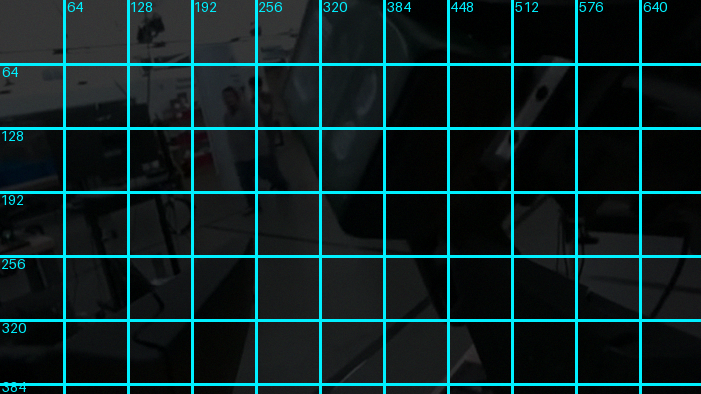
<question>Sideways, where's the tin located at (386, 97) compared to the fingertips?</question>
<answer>0.9 cm right</answer>
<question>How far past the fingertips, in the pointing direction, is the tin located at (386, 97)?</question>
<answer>1.9 cm</answer>
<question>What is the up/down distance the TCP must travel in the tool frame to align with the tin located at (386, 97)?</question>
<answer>3.5 cm up</answer>
